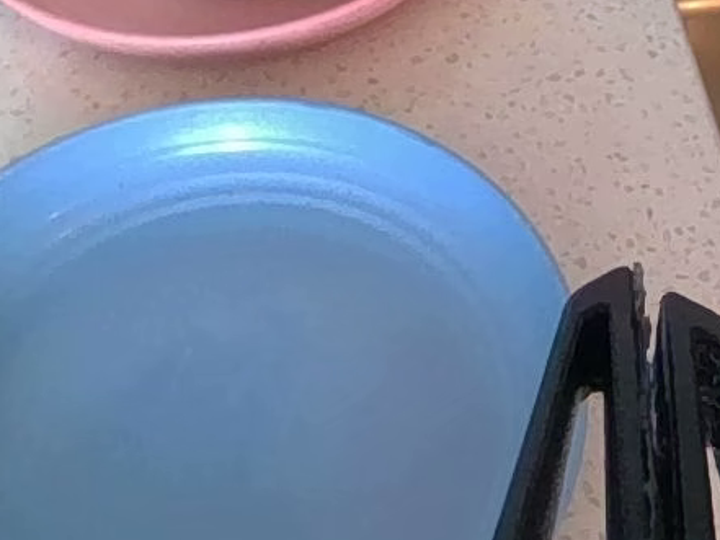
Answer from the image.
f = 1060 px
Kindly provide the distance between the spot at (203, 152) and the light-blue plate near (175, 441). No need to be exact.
9 cm
